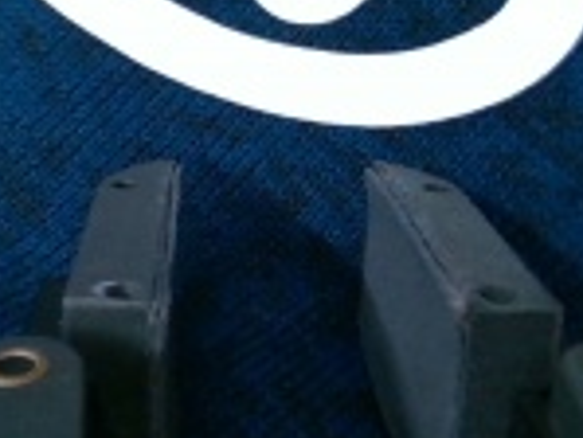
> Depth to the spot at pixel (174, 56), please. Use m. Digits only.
0.12
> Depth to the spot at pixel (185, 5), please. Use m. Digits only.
0.13
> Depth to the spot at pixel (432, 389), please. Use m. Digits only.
0.08
